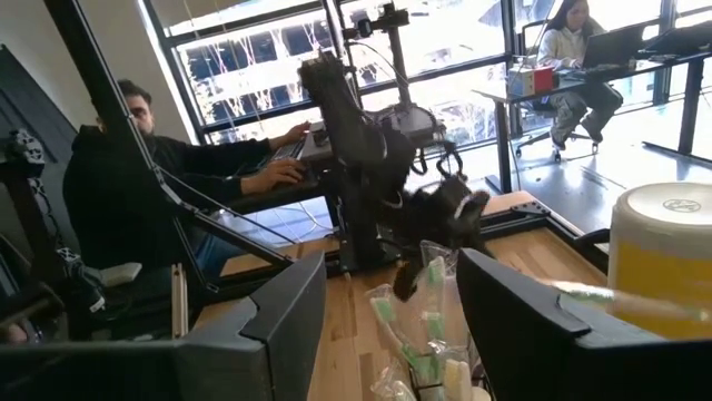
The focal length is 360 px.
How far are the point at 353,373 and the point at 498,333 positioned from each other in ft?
1.553

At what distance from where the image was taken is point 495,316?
82 mm

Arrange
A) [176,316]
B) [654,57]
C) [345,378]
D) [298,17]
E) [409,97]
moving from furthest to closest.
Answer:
1. [298,17]
2. [654,57]
3. [409,97]
4. [176,316]
5. [345,378]

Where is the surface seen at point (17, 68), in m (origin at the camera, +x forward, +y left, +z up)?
(2.386, 2.315, 0.879)

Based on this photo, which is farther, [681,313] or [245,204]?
[245,204]

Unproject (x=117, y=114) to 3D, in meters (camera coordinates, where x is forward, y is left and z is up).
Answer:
(0.584, 0.403, 0.141)

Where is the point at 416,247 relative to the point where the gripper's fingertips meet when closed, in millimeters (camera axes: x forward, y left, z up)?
(320, -53, -38)

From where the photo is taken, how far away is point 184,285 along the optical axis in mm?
691

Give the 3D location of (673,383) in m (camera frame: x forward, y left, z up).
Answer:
(0.041, -0.036, -0.021)

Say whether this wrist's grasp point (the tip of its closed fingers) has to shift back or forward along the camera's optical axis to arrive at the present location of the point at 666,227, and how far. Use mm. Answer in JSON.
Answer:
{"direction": "forward", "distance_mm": 200}

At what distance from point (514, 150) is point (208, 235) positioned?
10.600 feet

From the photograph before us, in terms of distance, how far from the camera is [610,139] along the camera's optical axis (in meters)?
3.154

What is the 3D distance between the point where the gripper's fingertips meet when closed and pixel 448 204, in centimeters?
30.0

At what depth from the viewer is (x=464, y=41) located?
339.6 cm

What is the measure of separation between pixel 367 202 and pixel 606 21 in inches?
127.60

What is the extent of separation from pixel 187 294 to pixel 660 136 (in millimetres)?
3691

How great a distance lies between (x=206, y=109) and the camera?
339.2 cm

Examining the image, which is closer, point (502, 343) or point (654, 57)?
point (502, 343)

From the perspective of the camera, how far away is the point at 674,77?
331.1cm

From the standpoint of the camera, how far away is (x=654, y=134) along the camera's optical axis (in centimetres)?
301.5

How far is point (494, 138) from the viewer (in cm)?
373.6

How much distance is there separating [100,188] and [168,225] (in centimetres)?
67.1

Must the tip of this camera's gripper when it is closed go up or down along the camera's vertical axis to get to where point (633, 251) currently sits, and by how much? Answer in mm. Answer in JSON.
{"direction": "down", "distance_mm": 30}

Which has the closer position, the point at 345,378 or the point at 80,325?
the point at 345,378

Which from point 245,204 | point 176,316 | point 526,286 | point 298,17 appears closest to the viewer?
point 526,286

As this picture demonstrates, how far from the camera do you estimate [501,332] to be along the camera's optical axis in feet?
0.262

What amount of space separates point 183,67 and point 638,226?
3690 millimetres
